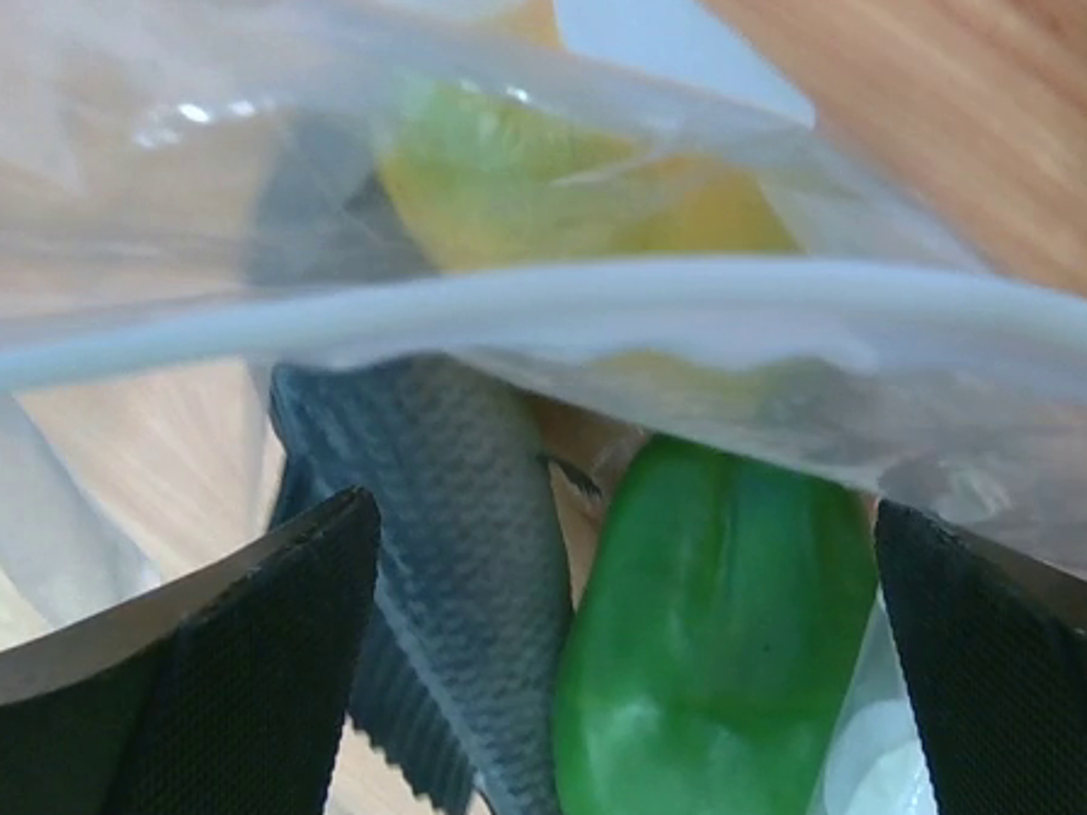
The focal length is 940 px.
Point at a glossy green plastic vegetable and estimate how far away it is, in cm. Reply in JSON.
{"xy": [707, 665], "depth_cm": 16.8}
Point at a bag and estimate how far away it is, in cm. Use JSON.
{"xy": [205, 132], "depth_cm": 23.2}
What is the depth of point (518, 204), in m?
0.206
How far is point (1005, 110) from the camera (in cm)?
22.5
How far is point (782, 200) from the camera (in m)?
0.226
